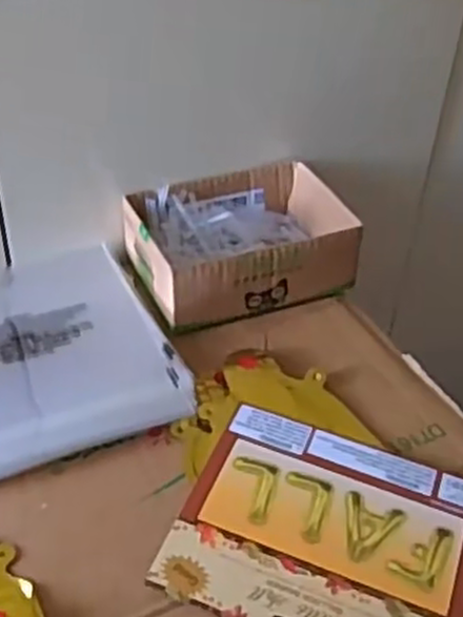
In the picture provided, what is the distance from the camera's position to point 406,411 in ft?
2.065

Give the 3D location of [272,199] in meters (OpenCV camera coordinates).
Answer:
(0.040, -0.109, 0.789)

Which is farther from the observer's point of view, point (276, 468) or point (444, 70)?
point (444, 70)

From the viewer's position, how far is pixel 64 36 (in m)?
0.670

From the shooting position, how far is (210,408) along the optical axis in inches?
24.42

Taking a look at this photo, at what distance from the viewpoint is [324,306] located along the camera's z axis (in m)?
0.726

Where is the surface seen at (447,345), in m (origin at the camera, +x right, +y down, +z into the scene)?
(0.472, 0.079, 1.751)

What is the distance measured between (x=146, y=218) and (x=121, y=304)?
0.275ft

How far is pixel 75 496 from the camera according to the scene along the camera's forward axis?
565 millimetres

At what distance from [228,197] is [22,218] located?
0.638ft

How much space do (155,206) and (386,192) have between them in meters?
0.278

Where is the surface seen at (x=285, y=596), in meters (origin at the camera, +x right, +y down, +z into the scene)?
(0.034, 0.180, 0.508)

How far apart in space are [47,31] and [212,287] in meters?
0.256

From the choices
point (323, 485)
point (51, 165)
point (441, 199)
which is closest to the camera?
point (323, 485)

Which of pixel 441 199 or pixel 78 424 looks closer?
pixel 78 424

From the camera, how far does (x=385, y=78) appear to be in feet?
2.565

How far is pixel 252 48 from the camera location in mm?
745

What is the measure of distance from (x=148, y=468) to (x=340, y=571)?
15.3 cm

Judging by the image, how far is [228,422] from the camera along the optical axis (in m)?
0.608

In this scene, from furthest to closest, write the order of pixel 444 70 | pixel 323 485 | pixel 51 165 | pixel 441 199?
pixel 441 199 > pixel 444 70 > pixel 51 165 > pixel 323 485

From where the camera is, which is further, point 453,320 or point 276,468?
point 453,320

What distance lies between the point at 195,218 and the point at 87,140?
0.122m

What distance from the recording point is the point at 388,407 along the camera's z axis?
0.630 meters
